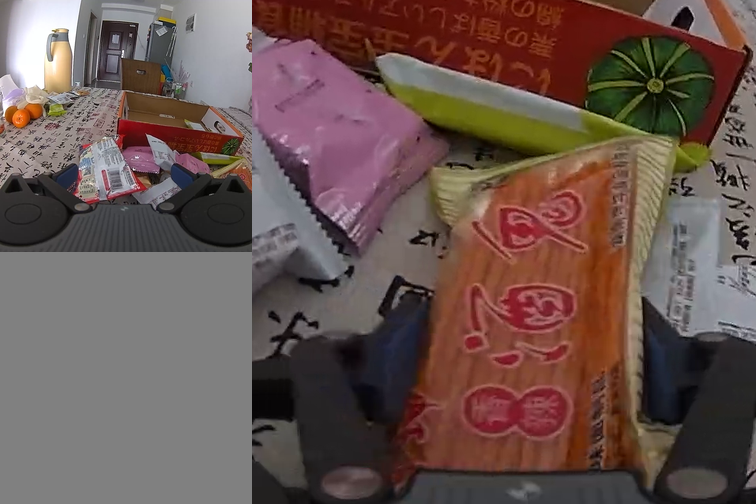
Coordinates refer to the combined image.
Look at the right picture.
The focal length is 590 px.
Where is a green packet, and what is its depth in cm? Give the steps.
Position in the image: (492, 108)
Endpoints: (498, 144), (515, 88)
Size in the image = sqrt((515 - 498)**2 + (144 - 88)**2) = 59 px
True size ~ 2.3 cm
Depth = focal length * true size / size in the image = 590 * 2.3 / 59 = 23.0 cm
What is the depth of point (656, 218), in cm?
15.0
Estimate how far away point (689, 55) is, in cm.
24.9
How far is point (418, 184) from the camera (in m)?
0.224
